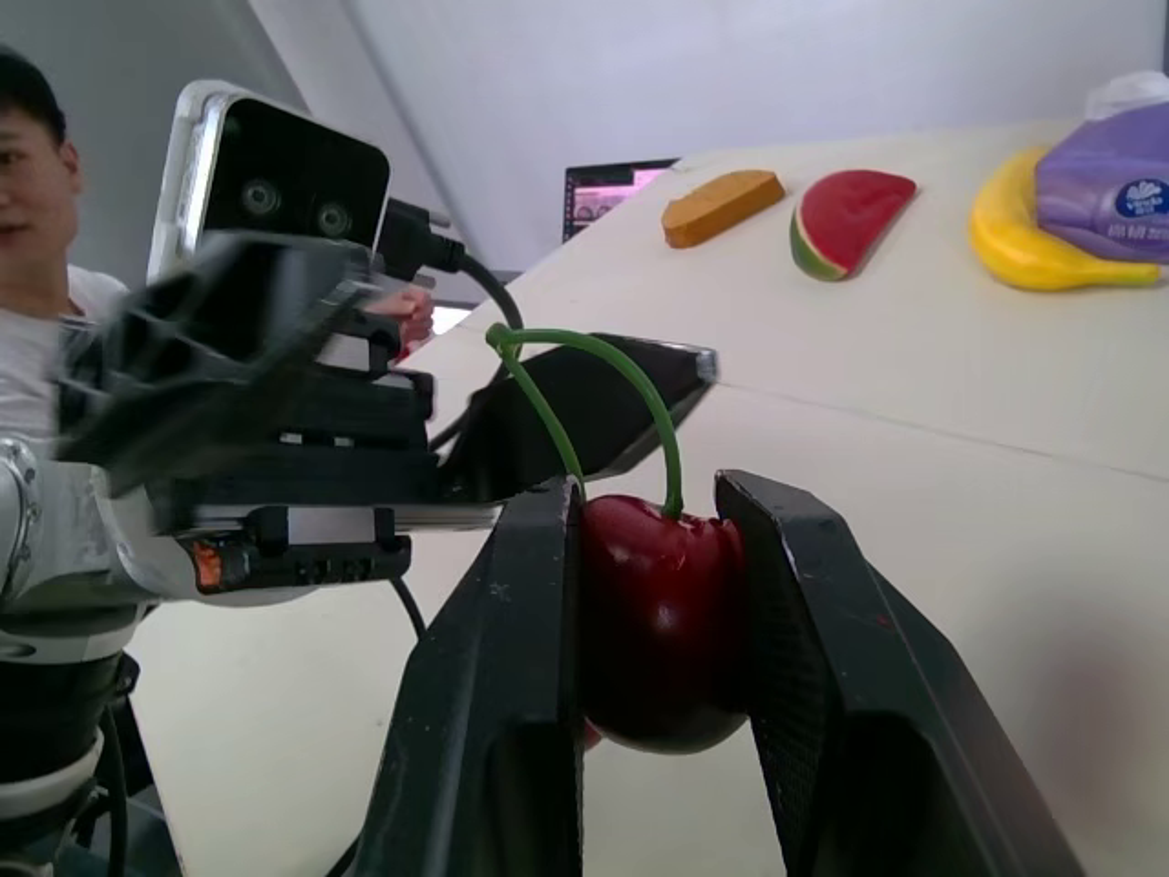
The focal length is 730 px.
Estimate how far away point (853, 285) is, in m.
0.50
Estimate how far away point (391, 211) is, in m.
0.20
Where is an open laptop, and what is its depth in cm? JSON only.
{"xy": [610, 183], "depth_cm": 108.3}
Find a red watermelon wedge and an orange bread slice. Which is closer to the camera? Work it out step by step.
Red watermelon wedge: pixel (846, 218), depth ≈ 53.1 cm
Orange bread slice: pixel (724, 207), depth ≈ 65.1 cm
Depths: 53.1 < 65.1
Closer: red watermelon wedge
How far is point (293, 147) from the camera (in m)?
0.16
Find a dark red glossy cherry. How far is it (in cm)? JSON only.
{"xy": [662, 623], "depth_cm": 7.9}
